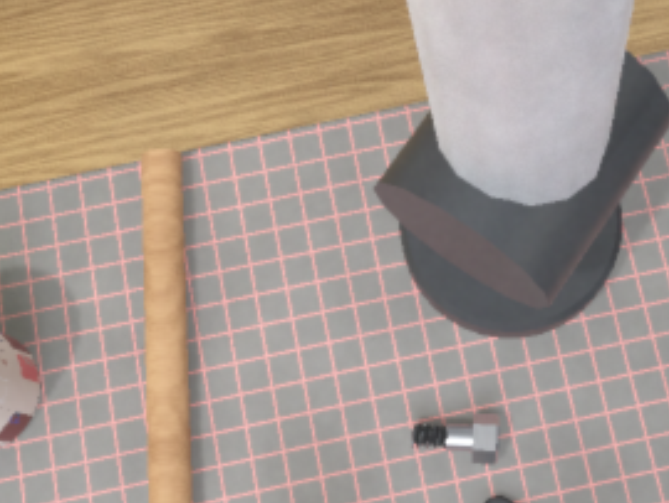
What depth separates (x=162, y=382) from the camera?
0.67m

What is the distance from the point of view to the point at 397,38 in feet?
5.54

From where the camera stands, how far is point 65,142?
5.590 feet

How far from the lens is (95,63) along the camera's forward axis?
1.73 metres

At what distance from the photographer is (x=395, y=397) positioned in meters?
0.68
